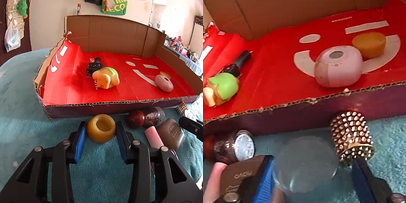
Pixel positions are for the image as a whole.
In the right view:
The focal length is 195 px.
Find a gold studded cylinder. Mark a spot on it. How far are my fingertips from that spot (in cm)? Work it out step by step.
Where the fingertips would meet: at (315, 165), depth ≈ 12.9 cm
Gold studded cylinder: at (351, 137), depth ≈ 11.8 cm
Forward = object depth - fingertip depth = 11.8 - 12.9 = -1.1 cm
Right of the fingertips ≈ 2.2 cm
Down from the fingertips ≈ -2.1 cm
Distance = √(forward² + right² + down²) = √((-1.1)² + 2.2² + (-2.1)²) = 3.2 cm
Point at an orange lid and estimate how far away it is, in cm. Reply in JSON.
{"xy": [369, 45], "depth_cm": 18.9}
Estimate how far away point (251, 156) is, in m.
0.158
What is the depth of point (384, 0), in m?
0.288
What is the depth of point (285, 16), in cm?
33.1
